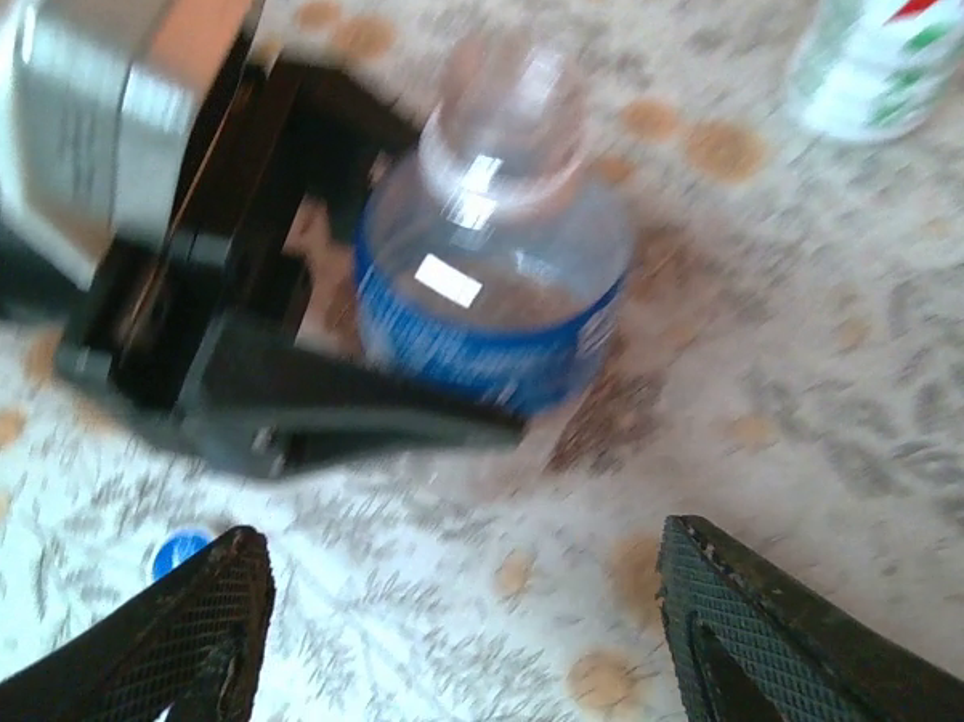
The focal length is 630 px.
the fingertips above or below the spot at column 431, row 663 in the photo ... above
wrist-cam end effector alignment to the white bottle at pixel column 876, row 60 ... 16.9cm right; 6.1cm up
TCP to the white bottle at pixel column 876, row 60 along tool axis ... 20.4cm
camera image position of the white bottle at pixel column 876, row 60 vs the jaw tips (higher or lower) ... higher
